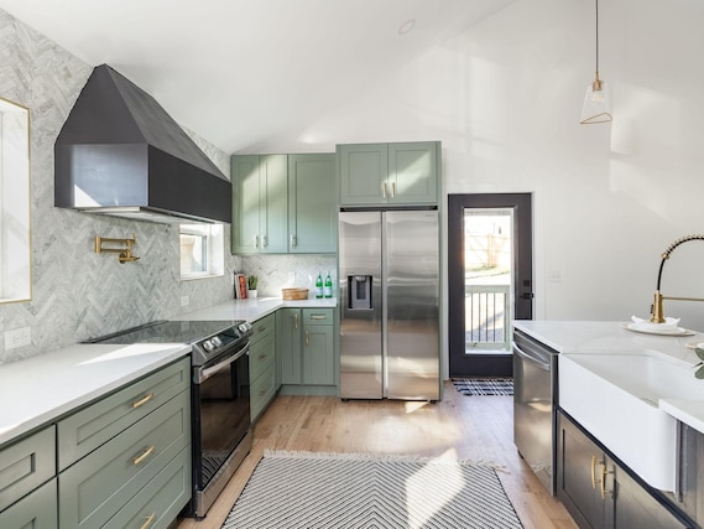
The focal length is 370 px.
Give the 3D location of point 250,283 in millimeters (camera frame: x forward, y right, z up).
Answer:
(4069, -1100, -200)

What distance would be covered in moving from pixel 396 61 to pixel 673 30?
2777mm

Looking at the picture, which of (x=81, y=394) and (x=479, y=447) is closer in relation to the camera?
(x=81, y=394)

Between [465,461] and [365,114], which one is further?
[365,114]

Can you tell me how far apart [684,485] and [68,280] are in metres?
2.63

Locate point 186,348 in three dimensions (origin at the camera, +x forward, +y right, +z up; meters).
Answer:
(1.84, -0.81, -0.41)

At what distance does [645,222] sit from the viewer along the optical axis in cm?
372

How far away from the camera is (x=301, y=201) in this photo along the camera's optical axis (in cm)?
378

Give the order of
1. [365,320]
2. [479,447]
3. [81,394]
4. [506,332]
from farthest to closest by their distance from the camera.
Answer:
[506,332]
[365,320]
[479,447]
[81,394]

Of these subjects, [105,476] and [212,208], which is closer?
[105,476]

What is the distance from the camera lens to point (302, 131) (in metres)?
4.02

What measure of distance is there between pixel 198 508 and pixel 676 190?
4818 mm

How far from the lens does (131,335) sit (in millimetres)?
2166

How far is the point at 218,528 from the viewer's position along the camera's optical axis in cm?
186

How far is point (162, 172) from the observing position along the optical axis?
6.27 ft

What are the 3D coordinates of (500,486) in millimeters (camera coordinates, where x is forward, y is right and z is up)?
(2185, 875, -1302)

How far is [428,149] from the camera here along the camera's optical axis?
3403 mm

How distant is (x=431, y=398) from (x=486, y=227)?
73.8 inches

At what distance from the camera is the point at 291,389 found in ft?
11.8

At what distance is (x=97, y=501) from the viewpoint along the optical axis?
129 centimetres

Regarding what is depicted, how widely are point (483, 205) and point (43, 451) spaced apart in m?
3.86

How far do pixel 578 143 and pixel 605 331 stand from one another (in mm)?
2472

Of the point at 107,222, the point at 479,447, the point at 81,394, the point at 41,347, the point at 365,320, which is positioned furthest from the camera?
the point at 365,320
